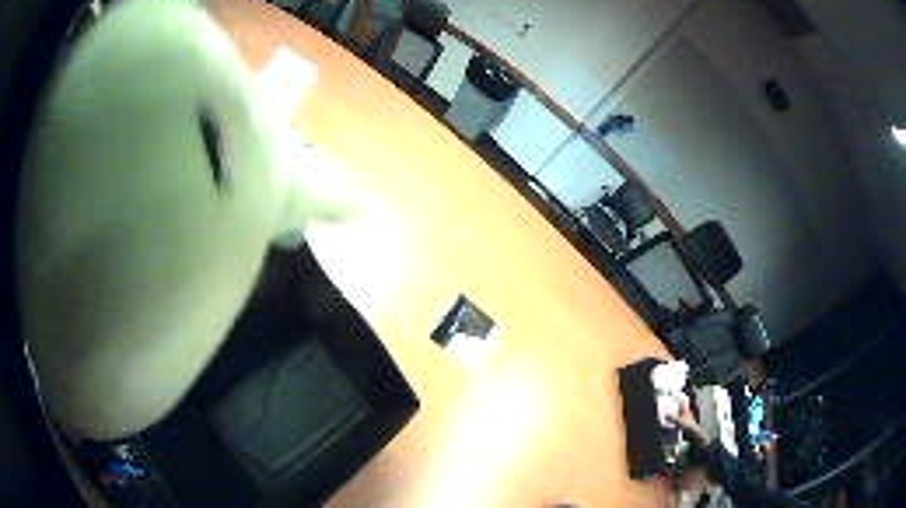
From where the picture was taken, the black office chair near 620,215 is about 2.408 m away.
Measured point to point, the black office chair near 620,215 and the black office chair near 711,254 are 1.593 m apart.
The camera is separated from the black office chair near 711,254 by 0.892 m.
